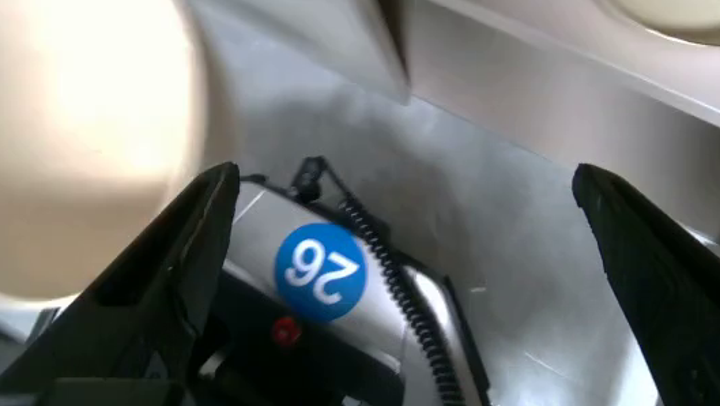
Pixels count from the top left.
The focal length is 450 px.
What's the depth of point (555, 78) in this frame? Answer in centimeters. Close to 49cm.
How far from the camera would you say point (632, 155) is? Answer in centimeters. Estimated at 48cm.
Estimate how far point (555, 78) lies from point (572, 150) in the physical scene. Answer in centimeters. The distance is about 8cm.
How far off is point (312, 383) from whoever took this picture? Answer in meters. Roughly 0.47m from the viewpoint.
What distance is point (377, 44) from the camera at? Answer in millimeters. Looks like 357mm.
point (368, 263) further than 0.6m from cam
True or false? false
